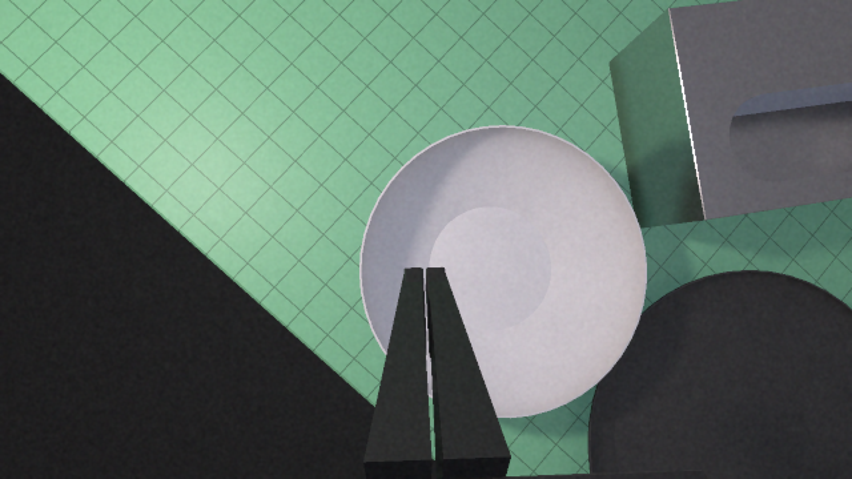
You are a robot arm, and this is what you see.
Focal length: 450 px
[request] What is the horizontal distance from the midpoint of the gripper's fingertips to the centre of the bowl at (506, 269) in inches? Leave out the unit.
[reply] 2.2
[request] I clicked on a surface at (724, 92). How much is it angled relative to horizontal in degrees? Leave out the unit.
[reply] 0
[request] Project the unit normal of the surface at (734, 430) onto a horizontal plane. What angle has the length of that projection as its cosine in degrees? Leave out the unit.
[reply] 90
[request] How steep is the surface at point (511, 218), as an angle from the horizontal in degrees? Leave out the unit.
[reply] 1
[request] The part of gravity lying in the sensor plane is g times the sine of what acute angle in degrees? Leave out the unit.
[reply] 5
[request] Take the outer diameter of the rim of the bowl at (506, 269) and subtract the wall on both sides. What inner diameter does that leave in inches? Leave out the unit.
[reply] 6.5
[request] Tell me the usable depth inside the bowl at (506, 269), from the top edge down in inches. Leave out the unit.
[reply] 1.6
